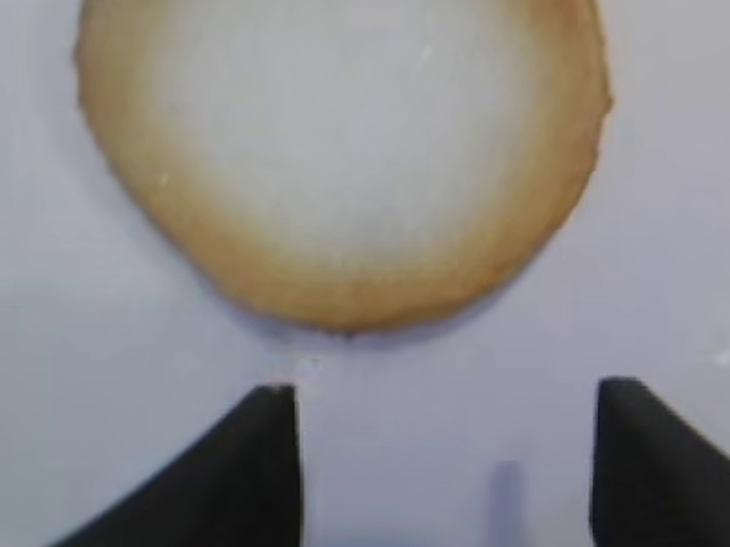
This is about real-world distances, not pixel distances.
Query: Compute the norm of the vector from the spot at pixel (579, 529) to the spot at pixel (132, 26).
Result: 5.6 in
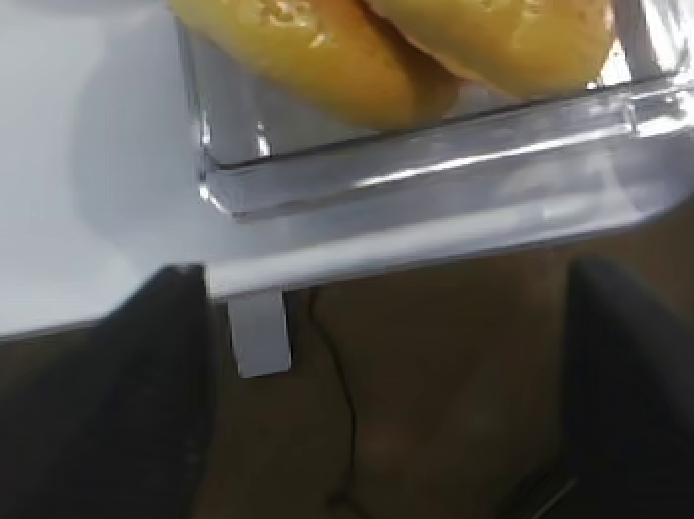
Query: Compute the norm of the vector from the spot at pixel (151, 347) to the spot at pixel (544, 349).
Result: 41.4 in
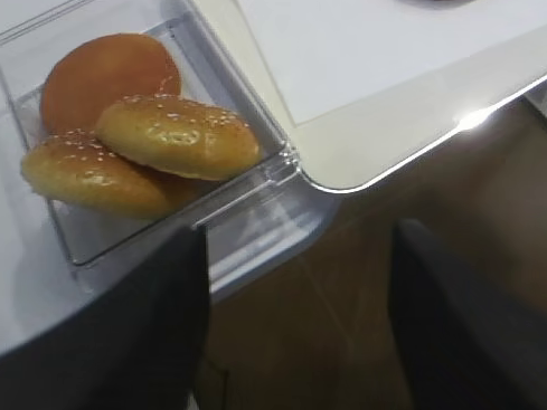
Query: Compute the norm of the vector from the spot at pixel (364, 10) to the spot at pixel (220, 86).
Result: 4.8 in
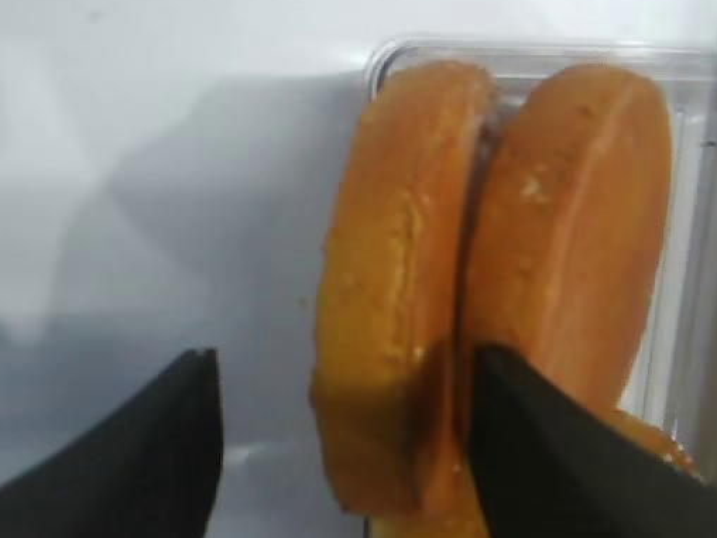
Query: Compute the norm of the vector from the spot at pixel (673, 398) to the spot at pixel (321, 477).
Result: 4.7 in
